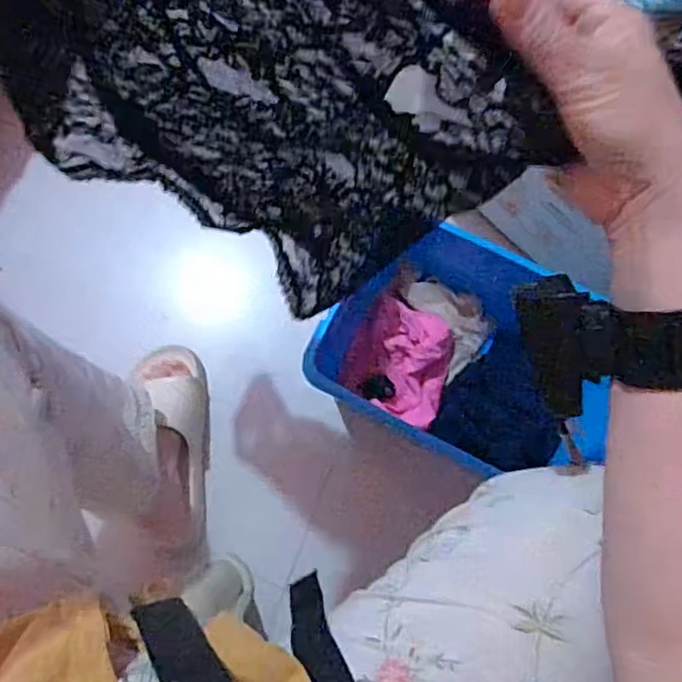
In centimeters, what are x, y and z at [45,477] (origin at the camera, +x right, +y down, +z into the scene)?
(-21.0, 9.6, 43.4)

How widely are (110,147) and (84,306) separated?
59.2 cm

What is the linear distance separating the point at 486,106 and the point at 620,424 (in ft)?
0.54

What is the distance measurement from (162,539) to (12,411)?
315 mm

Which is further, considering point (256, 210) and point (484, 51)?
point (256, 210)

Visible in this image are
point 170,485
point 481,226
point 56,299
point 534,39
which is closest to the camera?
point 534,39

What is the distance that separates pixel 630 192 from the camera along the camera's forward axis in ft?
0.93

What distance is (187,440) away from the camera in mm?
739

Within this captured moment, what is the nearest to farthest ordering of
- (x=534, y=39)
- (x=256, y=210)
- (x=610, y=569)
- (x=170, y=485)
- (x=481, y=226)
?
1. (x=534, y=39)
2. (x=610, y=569)
3. (x=256, y=210)
4. (x=170, y=485)
5. (x=481, y=226)

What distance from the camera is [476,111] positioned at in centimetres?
29.6

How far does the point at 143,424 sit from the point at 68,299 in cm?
40.2

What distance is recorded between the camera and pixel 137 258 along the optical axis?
3.296 feet

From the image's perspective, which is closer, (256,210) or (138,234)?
(256,210)

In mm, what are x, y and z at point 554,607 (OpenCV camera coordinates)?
(112, 141, 332)

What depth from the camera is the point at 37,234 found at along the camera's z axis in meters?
0.90

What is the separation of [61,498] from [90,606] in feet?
0.40

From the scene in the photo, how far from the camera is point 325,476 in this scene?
0.79m

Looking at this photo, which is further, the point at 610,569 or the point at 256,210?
the point at 256,210

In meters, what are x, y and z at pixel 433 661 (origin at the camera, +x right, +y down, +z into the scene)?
(0.052, 0.184, 0.359)

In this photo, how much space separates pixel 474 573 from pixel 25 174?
31.69 inches

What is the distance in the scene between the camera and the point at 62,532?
445 millimetres

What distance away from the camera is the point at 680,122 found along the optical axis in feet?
0.91

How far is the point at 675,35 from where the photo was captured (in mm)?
439
